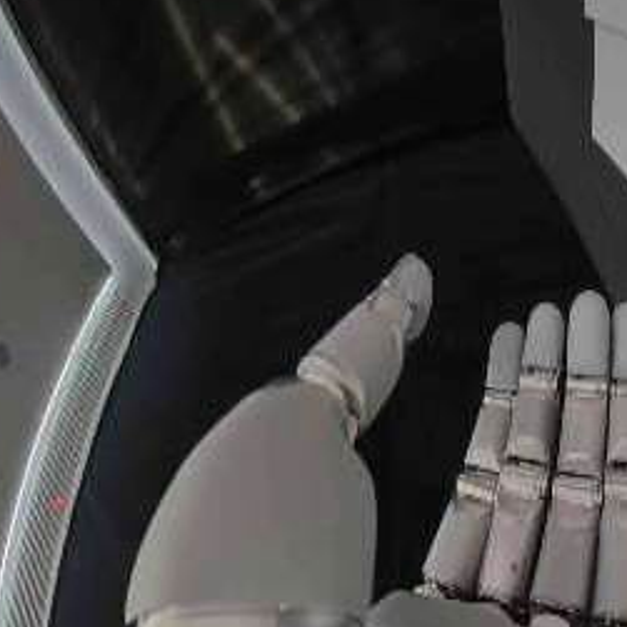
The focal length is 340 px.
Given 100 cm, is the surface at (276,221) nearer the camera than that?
no
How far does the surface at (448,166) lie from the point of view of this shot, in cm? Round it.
119 cm
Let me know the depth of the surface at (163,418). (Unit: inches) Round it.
46 in
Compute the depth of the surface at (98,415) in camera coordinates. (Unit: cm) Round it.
140 cm
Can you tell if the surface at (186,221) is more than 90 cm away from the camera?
yes
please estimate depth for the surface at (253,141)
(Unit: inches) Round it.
58 in
